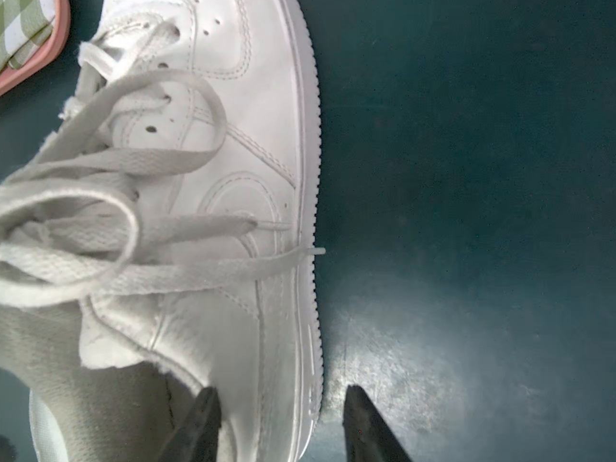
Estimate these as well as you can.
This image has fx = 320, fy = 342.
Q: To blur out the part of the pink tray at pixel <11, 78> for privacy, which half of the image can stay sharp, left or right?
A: right
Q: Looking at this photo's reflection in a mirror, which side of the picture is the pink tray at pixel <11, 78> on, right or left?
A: right
